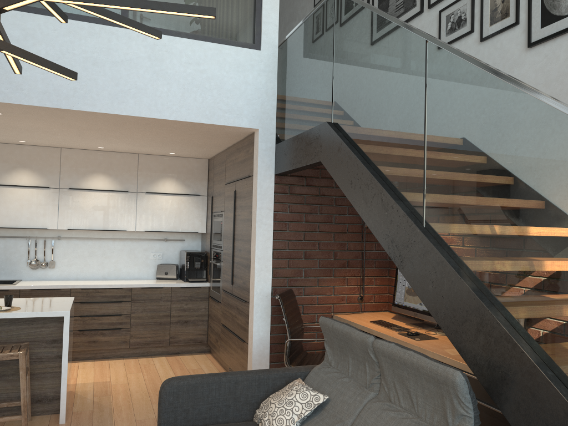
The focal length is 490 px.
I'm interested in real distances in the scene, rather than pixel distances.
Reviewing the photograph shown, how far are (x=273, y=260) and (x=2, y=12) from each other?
10.6 feet

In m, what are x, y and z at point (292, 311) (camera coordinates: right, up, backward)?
(0.07, -0.82, -4.12)

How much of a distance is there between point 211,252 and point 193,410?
324 cm

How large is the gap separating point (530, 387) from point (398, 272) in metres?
2.61

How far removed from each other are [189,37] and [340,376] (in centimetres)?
300

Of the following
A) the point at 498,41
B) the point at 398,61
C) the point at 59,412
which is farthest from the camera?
the point at 59,412

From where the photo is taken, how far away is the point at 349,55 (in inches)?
127

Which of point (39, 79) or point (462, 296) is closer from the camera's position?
point (462, 296)

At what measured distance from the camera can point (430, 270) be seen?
90.3 inches

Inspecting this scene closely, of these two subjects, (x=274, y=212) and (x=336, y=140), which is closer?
(x=336, y=140)

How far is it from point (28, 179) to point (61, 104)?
217 cm

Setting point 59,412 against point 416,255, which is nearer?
point 416,255

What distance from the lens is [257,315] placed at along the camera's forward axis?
4296mm

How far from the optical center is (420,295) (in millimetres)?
2356

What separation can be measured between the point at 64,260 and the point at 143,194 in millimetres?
1250

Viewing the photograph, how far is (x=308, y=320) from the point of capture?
4.47 meters

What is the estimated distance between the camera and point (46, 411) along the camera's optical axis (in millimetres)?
3890

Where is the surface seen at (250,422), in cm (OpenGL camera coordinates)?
(-19, -120, -282)

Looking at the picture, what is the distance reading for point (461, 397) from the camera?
6.19 feet

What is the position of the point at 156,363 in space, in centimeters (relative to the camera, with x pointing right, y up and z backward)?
(-142, -167, -545)

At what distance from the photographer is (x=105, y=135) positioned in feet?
15.8

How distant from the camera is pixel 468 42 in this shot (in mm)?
3847

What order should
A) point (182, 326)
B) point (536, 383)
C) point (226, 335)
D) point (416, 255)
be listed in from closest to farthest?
point (536, 383)
point (416, 255)
point (226, 335)
point (182, 326)
